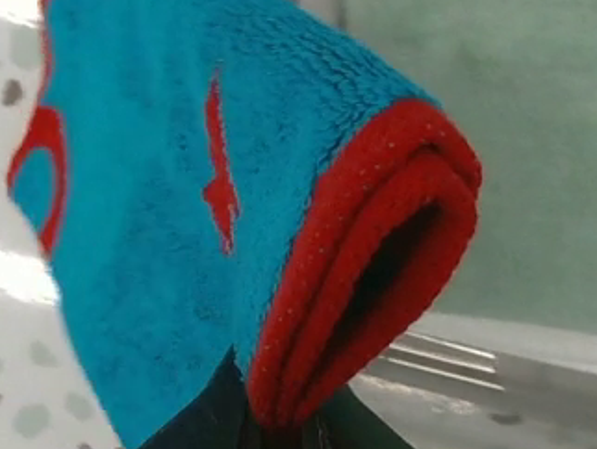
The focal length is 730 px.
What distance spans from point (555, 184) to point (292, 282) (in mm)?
187

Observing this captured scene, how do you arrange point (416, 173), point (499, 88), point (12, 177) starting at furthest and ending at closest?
1. point (12, 177)
2. point (499, 88)
3. point (416, 173)

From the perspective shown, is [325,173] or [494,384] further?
[494,384]

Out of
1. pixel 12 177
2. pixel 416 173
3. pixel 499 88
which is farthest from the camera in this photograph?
pixel 12 177

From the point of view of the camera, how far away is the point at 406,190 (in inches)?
3.68

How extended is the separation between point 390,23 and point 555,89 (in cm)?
6.1

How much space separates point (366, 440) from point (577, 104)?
0.20m

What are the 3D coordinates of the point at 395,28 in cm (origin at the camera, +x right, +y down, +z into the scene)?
(3.3, -6.6, 25.1)

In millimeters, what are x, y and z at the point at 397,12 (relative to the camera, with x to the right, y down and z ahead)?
(34, -72, 251)

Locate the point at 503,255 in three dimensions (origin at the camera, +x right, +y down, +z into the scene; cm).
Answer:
(7.4, 1.1, 26.5)

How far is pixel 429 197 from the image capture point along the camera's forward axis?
0.314 feet

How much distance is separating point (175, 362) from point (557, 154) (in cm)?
15.5

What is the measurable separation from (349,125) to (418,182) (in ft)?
0.04

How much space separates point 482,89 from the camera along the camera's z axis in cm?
25.2

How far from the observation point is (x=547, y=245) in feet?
0.86

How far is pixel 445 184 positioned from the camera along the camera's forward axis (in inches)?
3.78

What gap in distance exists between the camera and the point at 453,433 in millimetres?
333

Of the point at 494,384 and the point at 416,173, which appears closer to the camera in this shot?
the point at 416,173

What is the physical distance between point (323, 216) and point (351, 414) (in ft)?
0.09

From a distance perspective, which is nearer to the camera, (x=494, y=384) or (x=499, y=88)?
(x=499, y=88)

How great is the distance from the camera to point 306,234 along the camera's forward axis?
94 mm

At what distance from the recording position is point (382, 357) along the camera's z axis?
0.33m

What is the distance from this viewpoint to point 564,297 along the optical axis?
271 millimetres
